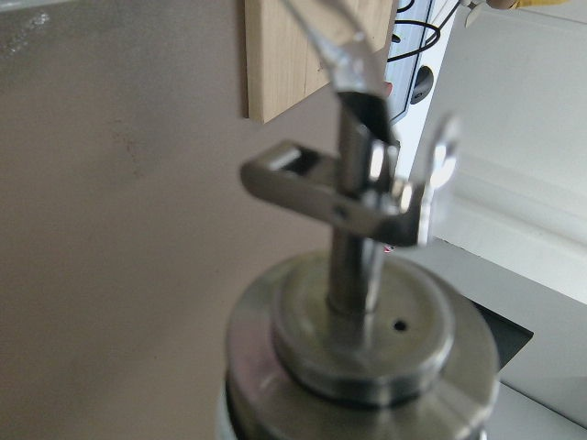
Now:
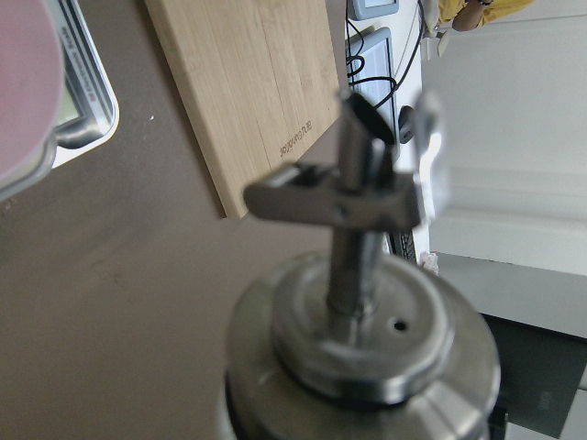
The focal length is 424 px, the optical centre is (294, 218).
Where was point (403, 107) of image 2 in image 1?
[422, 67]
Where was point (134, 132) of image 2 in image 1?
out of view
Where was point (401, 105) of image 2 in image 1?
[421, 65]
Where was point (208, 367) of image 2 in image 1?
[190, 265]
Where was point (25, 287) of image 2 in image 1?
[36, 123]
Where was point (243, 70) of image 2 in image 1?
out of view
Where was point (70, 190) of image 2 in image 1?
[107, 28]
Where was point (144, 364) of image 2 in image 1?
[133, 244]
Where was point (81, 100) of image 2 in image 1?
out of view
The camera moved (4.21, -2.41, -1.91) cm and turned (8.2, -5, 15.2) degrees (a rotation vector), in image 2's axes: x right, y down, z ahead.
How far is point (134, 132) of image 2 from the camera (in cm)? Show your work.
In image 1: out of view, so can't triangulate
Depth by eye ≈ 30.3 cm
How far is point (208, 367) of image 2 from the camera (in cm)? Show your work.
In image 1: (190, 265)
Lens distortion: small
Corrected for the turn = (190, 265) rotated by (-8.2, 5, -15.2) degrees = (250, 347)
Shift in x = 250 - 208 = 42 px
Pixels from centre = 250 - 294 = -44 px
Depth = (focal length * move right - pixels from centre * move ahead) / shift = (424 * 4.21 - (-44) * (-1.91)) / 42 = (1785.04 - 84.04) / 42 = 1701 / 42 = 40.5 cm
